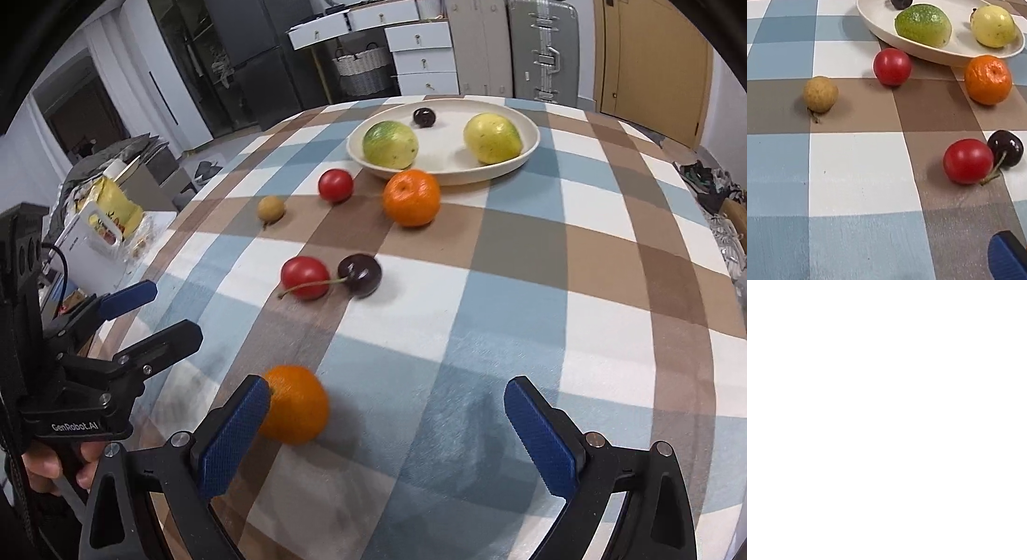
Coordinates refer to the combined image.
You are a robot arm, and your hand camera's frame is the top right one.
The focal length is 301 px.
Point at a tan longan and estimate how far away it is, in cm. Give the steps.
Position in the image: (821, 94)
Edges: (806, 109), (832, 80)
Span in the image = √((832 − 806)² + (109 − 80)²) = 39 px
Real span ≈ 2.7 cm
Depth = focal length × real span / span in the image = 301 × 2.7 / 39 = 20.8 cm
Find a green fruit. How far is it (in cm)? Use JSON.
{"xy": [922, 26], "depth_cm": 24.7}
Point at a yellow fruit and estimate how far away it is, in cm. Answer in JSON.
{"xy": [993, 27], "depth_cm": 27.6}
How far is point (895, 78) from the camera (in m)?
0.234
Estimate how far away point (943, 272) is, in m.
0.147
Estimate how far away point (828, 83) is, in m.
0.209
